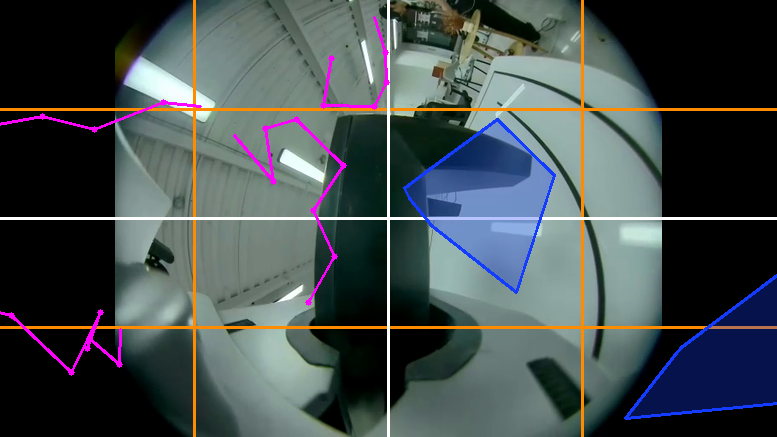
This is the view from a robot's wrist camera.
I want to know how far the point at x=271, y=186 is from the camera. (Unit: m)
1.57 meters.

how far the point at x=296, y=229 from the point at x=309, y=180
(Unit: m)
1.04 meters.

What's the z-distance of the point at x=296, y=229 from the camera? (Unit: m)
2.38 meters.

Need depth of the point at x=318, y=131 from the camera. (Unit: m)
2.05 meters.

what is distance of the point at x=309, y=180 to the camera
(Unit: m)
2.23 meters.

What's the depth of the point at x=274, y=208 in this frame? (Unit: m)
1.73 meters.

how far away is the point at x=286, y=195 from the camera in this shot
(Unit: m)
1.90 meters.

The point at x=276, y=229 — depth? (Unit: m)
1.87 meters.

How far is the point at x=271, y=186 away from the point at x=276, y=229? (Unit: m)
0.76 meters.

